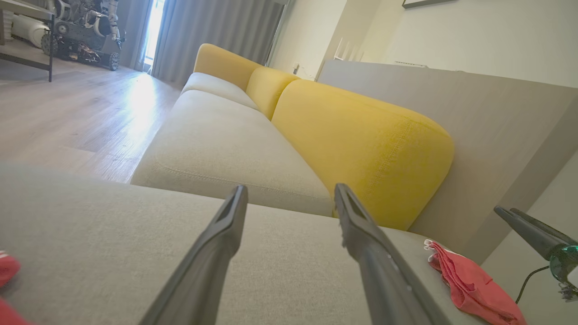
the surface at (x=81, y=234) range from camera	23.2 cm
farther from camera (the surface at (x=282, y=213) vs the yellow backrest at (x=361, y=144))	the yellow backrest at (x=361, y=144)
the surface at (x=242, y=299) depth (from camera)	23.4 cm
the surface at (x=463, y=209) depth from viewpoint	70.0 cm
the surface at (x=519, y=154) distance from lens	60.4 cm
measured depth of the surface at (x=80, y=72)	195.0 cm
depth at the surface at (x=469, y=181)	70.3 cm
